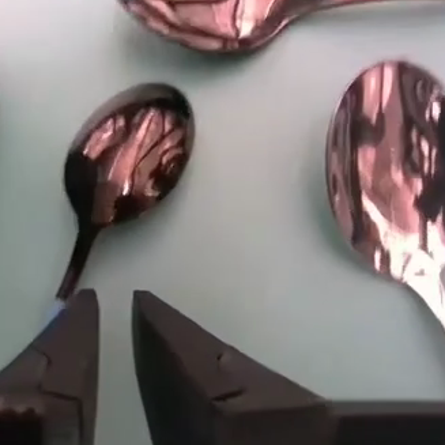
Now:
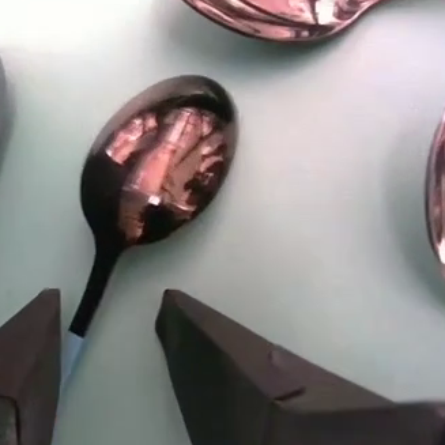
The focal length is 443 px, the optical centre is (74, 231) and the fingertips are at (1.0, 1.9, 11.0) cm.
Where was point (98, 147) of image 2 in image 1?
[77, 146]
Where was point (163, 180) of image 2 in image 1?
[132, 171]
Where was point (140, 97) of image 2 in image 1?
[110, 101]
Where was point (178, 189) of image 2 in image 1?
[144, 178]
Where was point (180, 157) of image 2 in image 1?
[145, 151]
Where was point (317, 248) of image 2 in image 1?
[253, 222]
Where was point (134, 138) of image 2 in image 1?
[105, 136]
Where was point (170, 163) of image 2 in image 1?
[137, 157]
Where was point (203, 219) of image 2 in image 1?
[165, 203]
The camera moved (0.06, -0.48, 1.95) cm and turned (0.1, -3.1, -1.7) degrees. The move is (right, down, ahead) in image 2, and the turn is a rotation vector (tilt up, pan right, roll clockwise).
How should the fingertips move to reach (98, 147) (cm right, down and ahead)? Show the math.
In image 1: (77, 146)
Lens distortion: small
Corrected for the turn = (77, 146) rotated by (-0.1, 3.1, 1.7) degrees = (104, 147)
Shift in x = 104 - 98 = 6 px, too small to triangulate
Depth ~ 10.5 cm
Right of the camera = (x - centre x) * depth / focal length = (98 - 74) * 10.5 / 443 = 0.6 cm
Down from the camera = (y - centre y) * depth / focal length = (147 - 231) * 10.5 / 443 = -2.0 cm
From the fingertips = (right, down, depth) - fingertips = (0.6, -2.0, 10.5) - (1.0, 1.9, 11.0) = (-0.4, -3.9, -0.5) cm
Would closing now pinch that exact spot? no
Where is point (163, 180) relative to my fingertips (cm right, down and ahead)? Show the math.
In image 1: (132, 171)
Lens distortion: small
Corrected for the turn = (132, 171) rotated by (-0.1, 3.1, 1.7) degrees = (158, 173)
Shift in y = 173 - 180 = -7 px, too small to triangulate
Depth ~ 9.9 cm
Right of the camera = (x - centre x) * depth / focal length = (163 - 74) * 9.9 / 443 = 2.0 cm
Down from the camera = (y - centre y) * depth / focal length = (180 - 231) * 9.9 / 443 = -1.1 cm
From the fingertips = (right, down, depth) - fingertips = (2.0, -1.1, 9.9) - (1.0, 1.9, 11.0) = (1.0, -3.0, -1.1) cm
Would closing now pinch that exact spot? no
